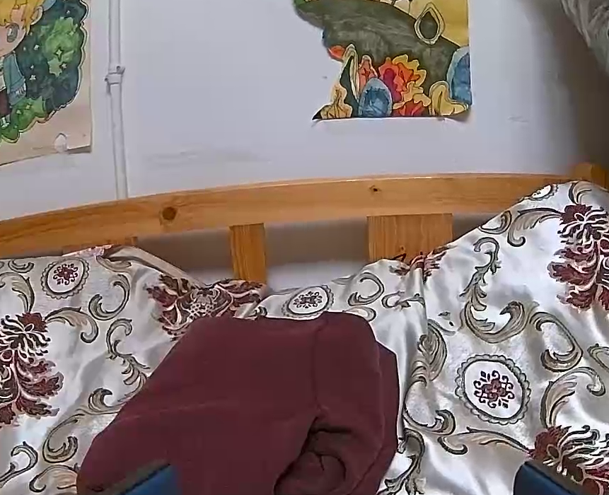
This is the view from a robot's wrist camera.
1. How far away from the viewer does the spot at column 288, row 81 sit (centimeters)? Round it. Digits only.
75
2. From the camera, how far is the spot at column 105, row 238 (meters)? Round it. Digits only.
0.73
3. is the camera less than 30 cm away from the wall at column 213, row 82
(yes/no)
no
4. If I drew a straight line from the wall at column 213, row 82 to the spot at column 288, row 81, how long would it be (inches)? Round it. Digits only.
4
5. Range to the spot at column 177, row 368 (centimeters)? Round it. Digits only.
44
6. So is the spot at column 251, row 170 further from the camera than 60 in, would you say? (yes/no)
no
